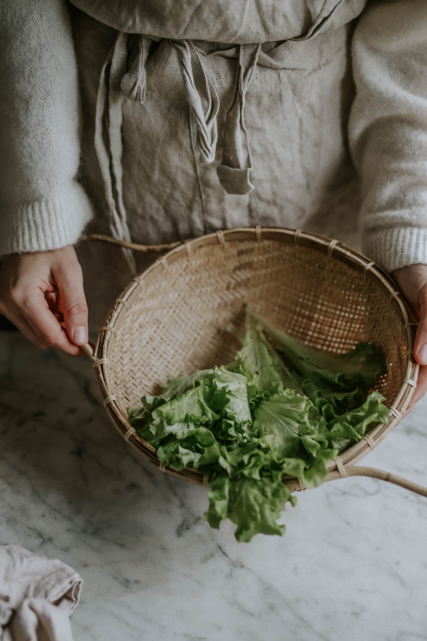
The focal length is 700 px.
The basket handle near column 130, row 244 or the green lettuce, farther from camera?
The basket handle
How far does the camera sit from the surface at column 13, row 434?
69.4 cm
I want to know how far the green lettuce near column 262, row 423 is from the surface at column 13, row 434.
26.3 cm
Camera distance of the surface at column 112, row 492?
64.9 cm
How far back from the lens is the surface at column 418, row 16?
61.2 cm
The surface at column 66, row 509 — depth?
63.7 cm
